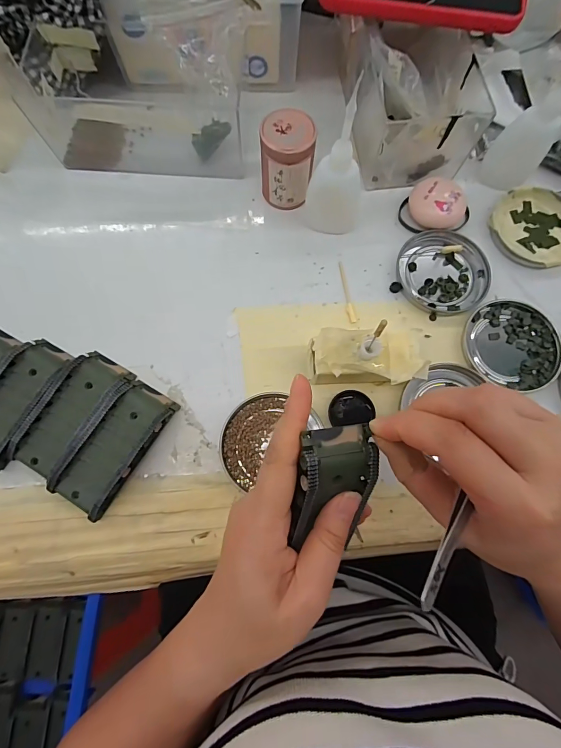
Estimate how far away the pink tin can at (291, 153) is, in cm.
31.4
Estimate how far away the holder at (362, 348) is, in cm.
27.9
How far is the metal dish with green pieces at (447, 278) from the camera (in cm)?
32.1
